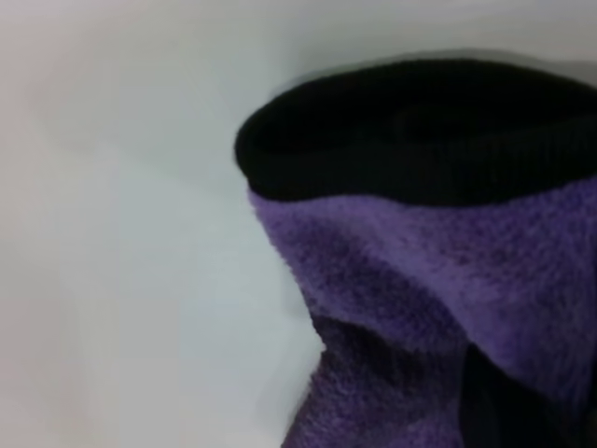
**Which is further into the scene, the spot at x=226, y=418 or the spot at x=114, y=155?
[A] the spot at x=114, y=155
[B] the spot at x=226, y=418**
[B]

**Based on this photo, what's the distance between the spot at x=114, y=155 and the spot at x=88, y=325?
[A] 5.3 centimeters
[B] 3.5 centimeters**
[A]

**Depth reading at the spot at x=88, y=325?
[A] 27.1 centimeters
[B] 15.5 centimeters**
[B]

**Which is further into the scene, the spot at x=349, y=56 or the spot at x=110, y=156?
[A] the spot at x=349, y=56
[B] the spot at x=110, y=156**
[B]

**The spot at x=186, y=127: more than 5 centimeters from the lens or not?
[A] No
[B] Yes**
[B]

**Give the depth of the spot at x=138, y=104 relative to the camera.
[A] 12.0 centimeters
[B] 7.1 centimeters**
[A]

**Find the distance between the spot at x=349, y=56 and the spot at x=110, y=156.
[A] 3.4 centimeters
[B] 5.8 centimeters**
[B]

